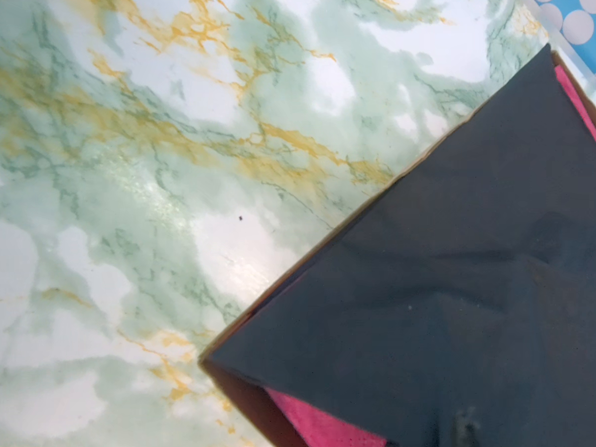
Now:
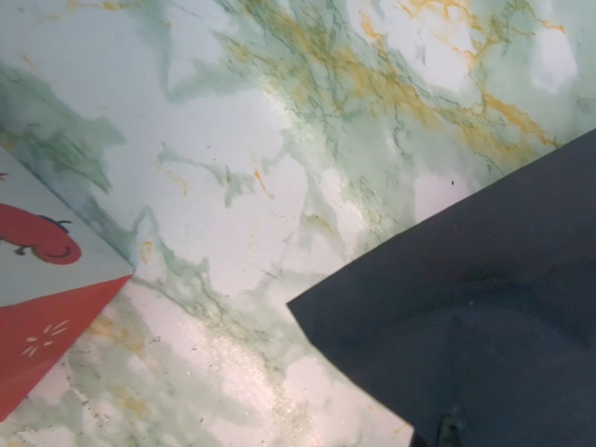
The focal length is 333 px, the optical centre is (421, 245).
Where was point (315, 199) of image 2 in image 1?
[52, 268]
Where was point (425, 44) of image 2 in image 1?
[181, 79]
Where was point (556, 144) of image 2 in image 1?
[349, 162]
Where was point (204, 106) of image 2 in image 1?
out of view
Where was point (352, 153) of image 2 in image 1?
[102, 204]
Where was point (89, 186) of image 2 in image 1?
out of view
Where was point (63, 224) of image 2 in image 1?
out of view
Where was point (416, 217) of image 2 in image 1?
[201, 263]
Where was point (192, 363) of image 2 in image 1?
out of view
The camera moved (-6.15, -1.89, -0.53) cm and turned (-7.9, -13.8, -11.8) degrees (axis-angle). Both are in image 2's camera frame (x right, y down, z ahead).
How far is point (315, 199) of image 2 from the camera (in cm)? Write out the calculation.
In image 1: (52, 268)
Lens distortion: small
Without the rotation = (52, 268) rotated by (7.9, 13.8, 11.8) degrees = (198, 167)
Shift in x = 198 − 315 = -117 px
Pixels from centre = 198 − 421 = -223 px
Depth = (focal length × move right − pixels from centre × move ahead) / shift = (333 × (-6.15) − (-223) × (-0.53)) / (-117) = (-2047.95 − 118.19) / (-117) = -2166.14 / (-117) = 18.5 cm
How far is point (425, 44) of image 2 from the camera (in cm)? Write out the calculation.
In image 1: (181, 79)
Lens distortion: small, but non-square pixels can throw off triangulation
Depth ≈ 18.3 cm
